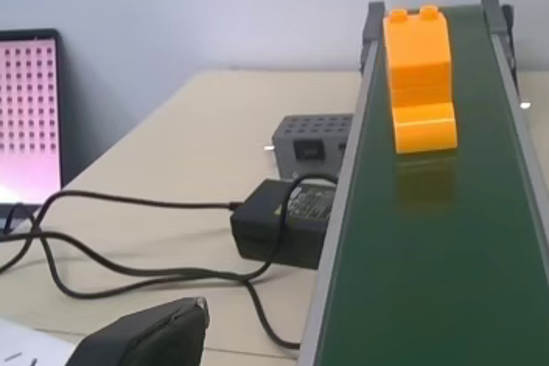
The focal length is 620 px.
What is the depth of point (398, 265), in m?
0.255
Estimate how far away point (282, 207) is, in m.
0.376
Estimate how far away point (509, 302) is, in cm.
22.8
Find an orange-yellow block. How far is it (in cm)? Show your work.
Position in the image: (417, 39)
Endpoints: (414, 14), (427, 150)
Apparent span = √((427 − 414)² + (150 − 14)²) = 137 px
Real span ≈ 7.9 cm
Distance = focal length × real span ÷ apparent span = 620 × 7.9 ÷ 137 = 35.8 cm
